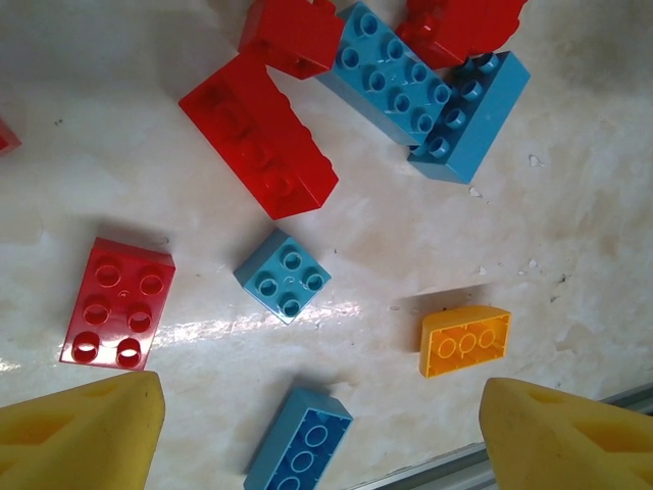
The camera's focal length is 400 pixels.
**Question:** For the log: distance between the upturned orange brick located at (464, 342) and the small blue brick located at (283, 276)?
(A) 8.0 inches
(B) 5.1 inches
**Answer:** (B) 5.1 inches

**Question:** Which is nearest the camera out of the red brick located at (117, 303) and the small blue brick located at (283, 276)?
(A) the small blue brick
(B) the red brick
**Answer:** (B) the red brick

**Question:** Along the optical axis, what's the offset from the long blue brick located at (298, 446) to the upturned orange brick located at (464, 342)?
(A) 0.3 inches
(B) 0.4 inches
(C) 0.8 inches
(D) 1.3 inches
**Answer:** (D) 1.3 inches

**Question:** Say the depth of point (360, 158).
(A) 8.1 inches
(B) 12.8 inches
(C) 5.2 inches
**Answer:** (A) 8.1 inches

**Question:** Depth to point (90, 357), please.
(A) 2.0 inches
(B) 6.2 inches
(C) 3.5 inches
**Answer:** (B) 6.2 inches

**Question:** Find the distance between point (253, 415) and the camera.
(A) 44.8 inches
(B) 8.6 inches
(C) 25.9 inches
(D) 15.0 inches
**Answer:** (B) 8.6 inches

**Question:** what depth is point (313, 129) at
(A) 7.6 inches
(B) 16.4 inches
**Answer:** (A) 7.6 inches

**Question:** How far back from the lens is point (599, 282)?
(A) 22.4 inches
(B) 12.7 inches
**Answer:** (B) 12.7 inches

